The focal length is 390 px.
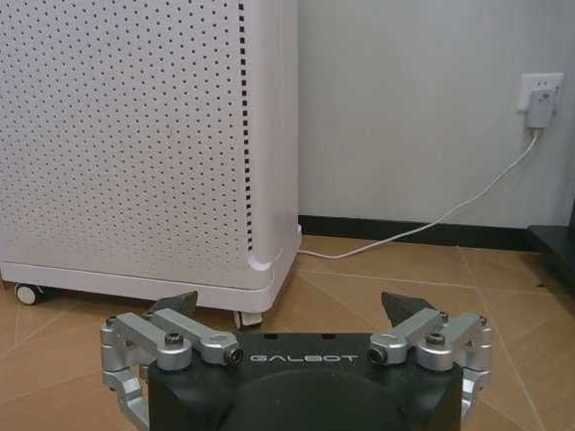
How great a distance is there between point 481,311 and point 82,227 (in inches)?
29.11

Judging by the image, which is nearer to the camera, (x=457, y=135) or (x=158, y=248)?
(x=158, y=248)

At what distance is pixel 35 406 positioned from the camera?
50.8 centimetres

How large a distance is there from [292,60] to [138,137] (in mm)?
309

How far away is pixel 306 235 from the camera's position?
1116 mm

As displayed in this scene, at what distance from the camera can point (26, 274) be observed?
28.07 inches

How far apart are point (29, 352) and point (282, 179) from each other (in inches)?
19.71

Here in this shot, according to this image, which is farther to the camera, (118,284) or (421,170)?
(421,170)

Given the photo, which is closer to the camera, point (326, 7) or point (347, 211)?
point (326, 7)

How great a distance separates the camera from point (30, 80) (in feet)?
1.933

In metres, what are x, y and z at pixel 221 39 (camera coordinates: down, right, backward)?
(-0.238, -0.089, -0.515)

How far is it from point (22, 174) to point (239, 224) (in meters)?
0.396

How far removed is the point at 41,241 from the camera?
0.682 metres

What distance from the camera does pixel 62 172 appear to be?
0.628 m

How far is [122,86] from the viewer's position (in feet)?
1.844

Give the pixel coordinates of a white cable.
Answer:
(425,228)

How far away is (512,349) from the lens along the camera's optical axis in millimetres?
643

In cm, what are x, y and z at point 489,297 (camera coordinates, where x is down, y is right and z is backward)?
(16.6, 41.0, -80.5)
